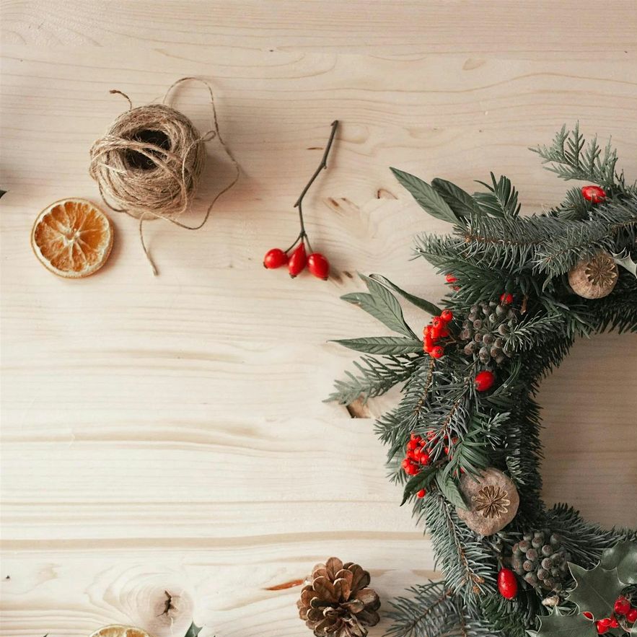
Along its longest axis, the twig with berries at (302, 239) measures 9.4 cm.
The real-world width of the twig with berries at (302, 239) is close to 3.7 cm.
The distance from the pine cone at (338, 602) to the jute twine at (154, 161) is 26.3 cm.
